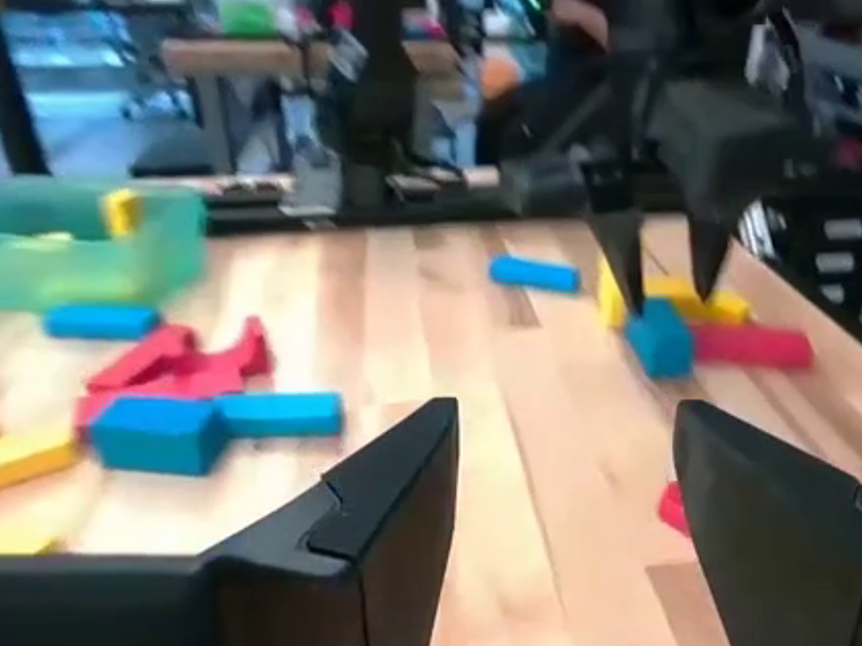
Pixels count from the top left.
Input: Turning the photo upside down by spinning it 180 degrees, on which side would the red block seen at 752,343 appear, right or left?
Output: Left
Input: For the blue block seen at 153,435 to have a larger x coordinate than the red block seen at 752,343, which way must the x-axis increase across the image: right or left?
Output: Left
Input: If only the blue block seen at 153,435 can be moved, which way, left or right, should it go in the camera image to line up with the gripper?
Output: Right
